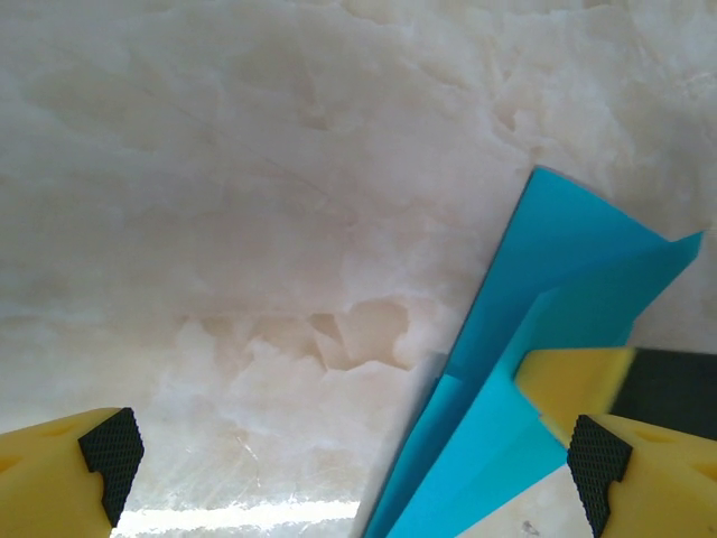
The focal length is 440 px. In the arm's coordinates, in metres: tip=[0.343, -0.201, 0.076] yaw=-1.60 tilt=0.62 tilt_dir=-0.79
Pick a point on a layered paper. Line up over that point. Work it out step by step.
Layered paper: pixel (549, 291)
Spot straight below the gripper: (272, 369)
Gap right in the picture ≈ 0.120 m
Gap up in the picture ≈ 0.026 m
Picture right, in the arm's axes = (cos(yaw), sin(yaw)) = (cos(-1.60), sin(-1.60)) = (-0.029, -1.000)
Picture up, in the arm's axes = (-sin(yaw), cos(yaw)) = (1.000, -0.029)
Move = gap right × picture right + gap up × picture up = 0.120 × (-0.029, -1.000) + 0.026 × (1.000, -0.029) = (0.023, -0.121) m
New position = tip + move = (0.343, -0.201) + (0.023, -0.121) = (0.366, -0.322) m
Distance to move = √(0.023² + (-0.121)²) = 0.123 m
Lined up to begin with (within 0.02 m)? 0.123 ≥ 0.02, so no
